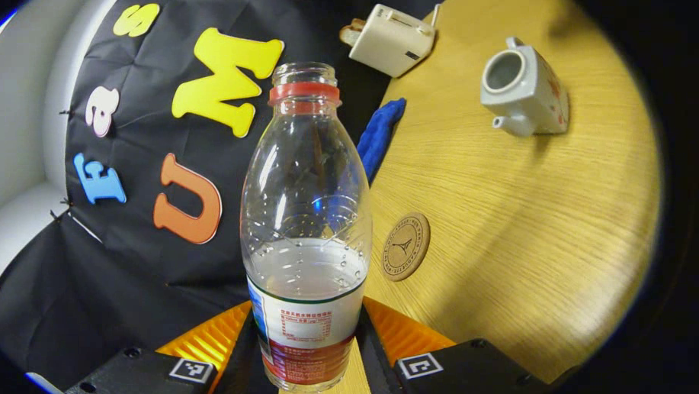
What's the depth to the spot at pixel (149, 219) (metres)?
0.618 metres.
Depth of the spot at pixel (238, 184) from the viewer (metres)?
0.607 metres.
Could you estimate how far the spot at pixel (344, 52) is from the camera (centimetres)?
54.9 centimetres.
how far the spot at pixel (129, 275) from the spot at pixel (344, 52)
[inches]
44.1 inches.
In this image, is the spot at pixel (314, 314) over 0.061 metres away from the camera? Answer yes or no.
Yes.
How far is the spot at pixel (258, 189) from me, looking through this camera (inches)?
3.4 inches.
